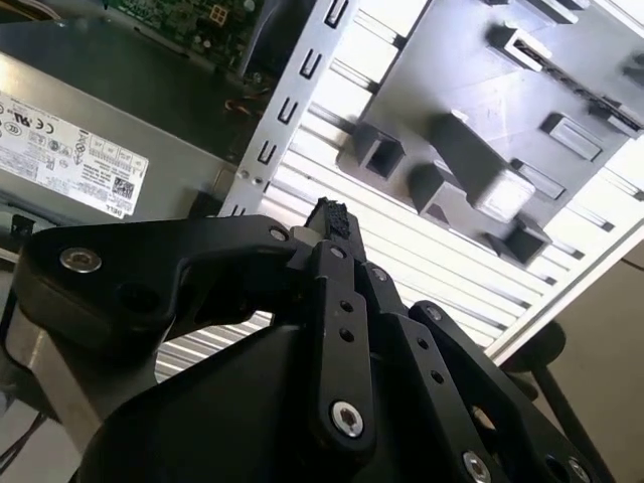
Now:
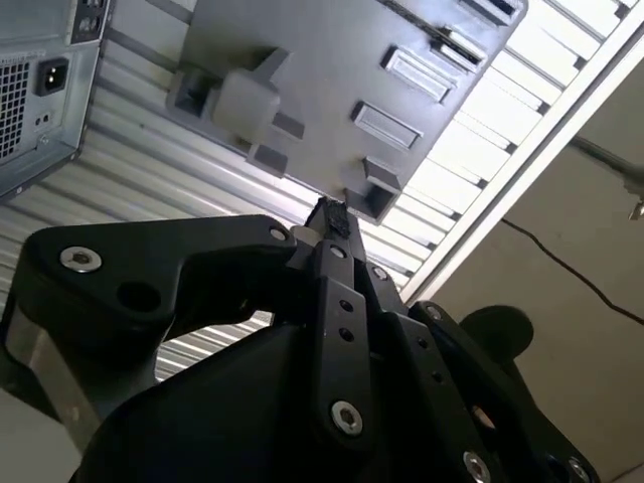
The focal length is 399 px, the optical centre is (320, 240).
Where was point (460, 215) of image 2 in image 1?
[582, 254]
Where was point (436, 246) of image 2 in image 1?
[555, 281]
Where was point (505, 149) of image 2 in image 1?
[636, 198]
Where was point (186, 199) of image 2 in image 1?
hidden
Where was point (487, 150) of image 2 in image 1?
[620, 199]
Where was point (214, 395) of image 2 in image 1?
on the gripper
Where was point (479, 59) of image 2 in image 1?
[640, 127]
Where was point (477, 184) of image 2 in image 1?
[602, 227]
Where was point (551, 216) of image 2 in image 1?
hidden
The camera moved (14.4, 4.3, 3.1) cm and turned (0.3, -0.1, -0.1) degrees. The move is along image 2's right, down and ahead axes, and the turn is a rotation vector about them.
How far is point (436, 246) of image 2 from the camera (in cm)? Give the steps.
In image 1: (555, 281)
Lens distortion: small
With the camera's turn undone = (555, 281) rotated by (-0.3, 0.1, 0.1) degrees = (556, 284)
Disparity in x = 556 - 436 = 120 px
Pixels from centre = 556 - 320 = 236 px
Depth = (focal length * move right - pixels from centre * move ahead) / disparity = (399 * 14.4 - 236 * 3.1) / 120 = (5745.6 - 731.6) / 120 = 5014 / 120 = 41.8 cm
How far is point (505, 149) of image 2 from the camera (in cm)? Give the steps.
In image 1: (636, 198)
Lens distortion: small
With the camera's turn undone = (636, 198) rotated by (-0.3, 0.1, 0.1) degrees = (637, 201)
Disparity in x = 637 - 505 = 132 px
Pixels from centre = 637 - 320 = 317 px
Depth = (focal length * move right - pixels from centre * move ahead) / disparity = (399 * 14.4 - 317 * 3.1) / 132 = (5745.6 - 982.7) / 132 = 4762.9 / 132 = 36.1 cm
